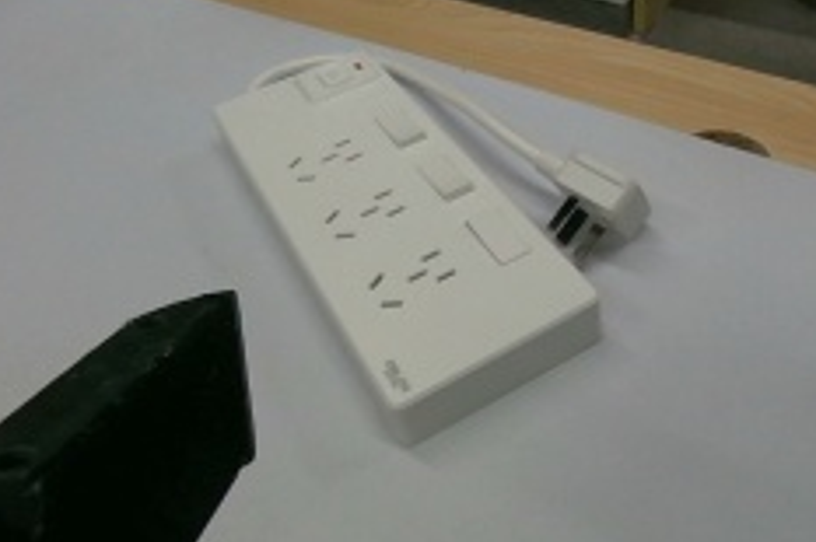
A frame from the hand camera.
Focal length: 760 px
camera depth of the white power strip (centimeters): 28
the white power strip grasp width (centimeters): 8
